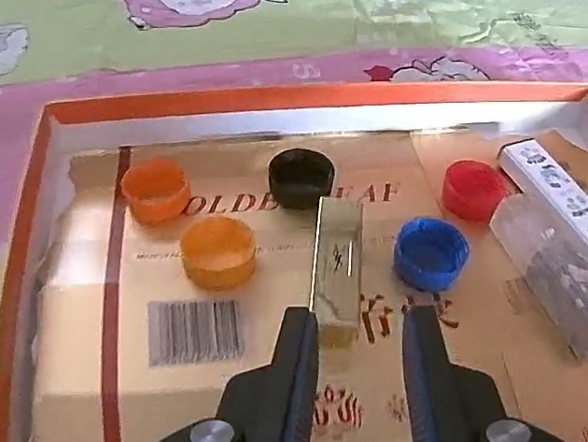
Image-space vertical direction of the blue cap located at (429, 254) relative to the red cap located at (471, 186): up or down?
down
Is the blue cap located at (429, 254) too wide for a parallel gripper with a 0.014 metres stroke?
yes
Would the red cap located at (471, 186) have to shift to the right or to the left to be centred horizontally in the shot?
left
